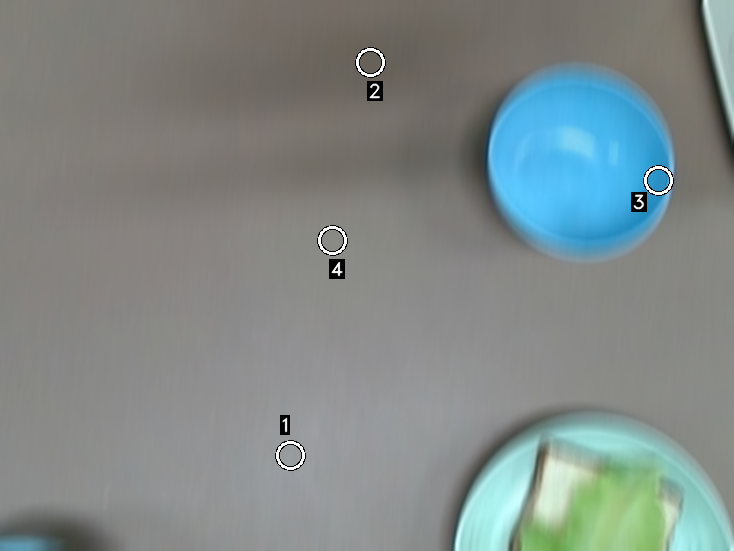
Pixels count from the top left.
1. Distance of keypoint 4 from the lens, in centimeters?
roughly 53.7 cm
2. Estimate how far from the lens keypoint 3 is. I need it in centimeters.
roughly 51.4 cm
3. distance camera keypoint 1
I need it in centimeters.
roughly 51.8 cm
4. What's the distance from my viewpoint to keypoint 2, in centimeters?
roughly 55.4 cm
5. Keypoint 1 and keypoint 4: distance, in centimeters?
roughly 16.1 cm
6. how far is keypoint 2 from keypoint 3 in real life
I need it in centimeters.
roughly 23.7 cm
